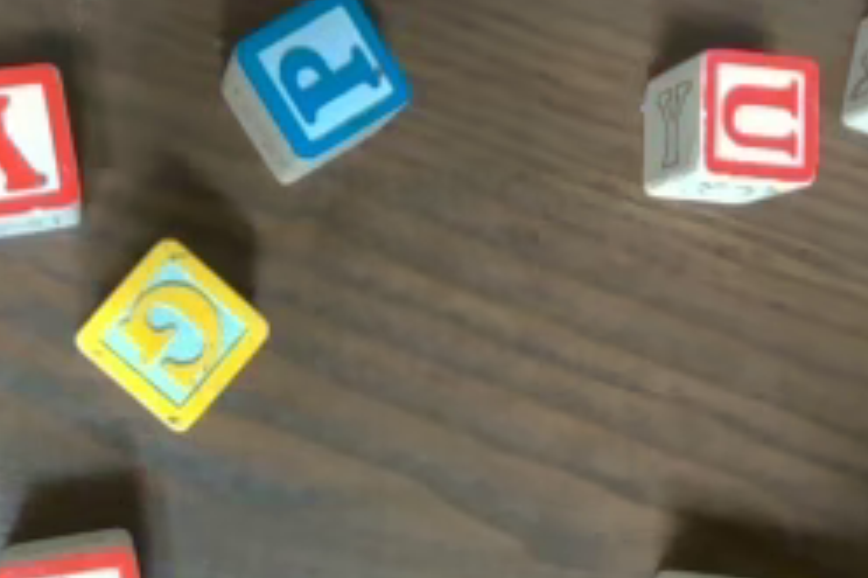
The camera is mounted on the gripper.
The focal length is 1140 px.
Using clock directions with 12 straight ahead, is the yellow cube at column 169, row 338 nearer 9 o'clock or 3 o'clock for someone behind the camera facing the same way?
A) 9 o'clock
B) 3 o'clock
A
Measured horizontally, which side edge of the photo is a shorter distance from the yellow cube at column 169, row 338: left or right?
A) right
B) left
B
